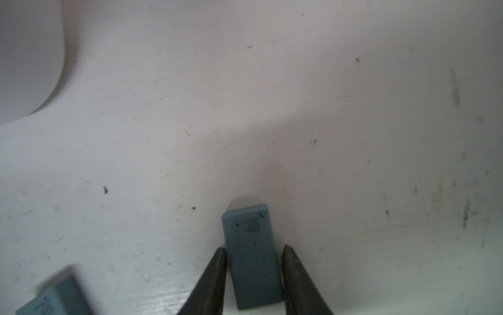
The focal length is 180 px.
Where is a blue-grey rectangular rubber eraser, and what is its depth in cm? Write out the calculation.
Location: (252, 256)
Edges: (229, 261), (276, 252)
Apparent size = sqrt((276 - 229)^2 + (261 - 252)^2) = 48 px
Real size: about 2.4 cm
Depth = focal length * real size / apparent size = 180 * 2.4 / 48 = 9.0 cm
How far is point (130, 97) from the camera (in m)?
0.10
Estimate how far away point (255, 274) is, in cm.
8.8
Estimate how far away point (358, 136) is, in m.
0.10
